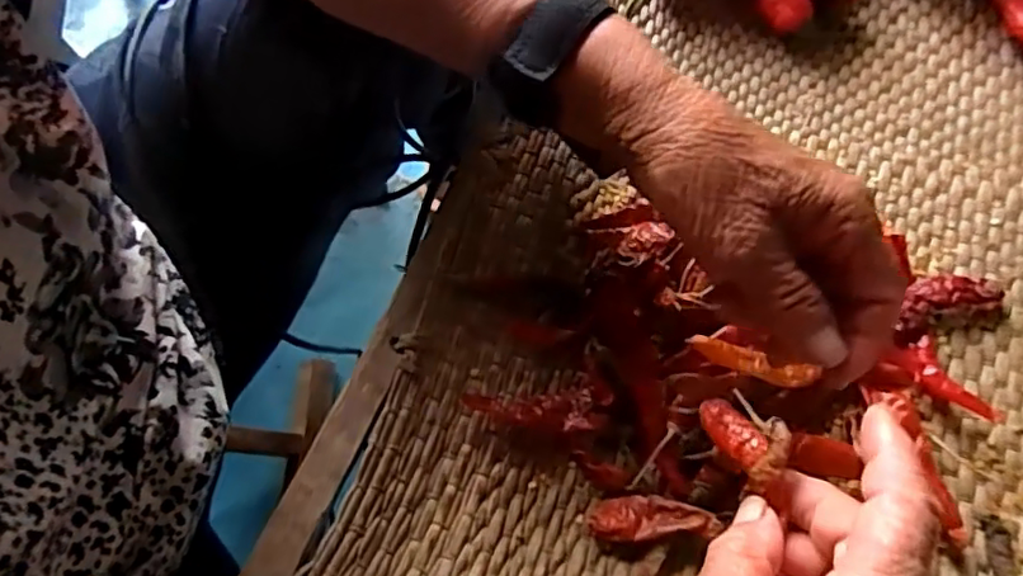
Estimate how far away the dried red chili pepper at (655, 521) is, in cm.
32.7
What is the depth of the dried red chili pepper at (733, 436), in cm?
27.0
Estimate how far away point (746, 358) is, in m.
0.338
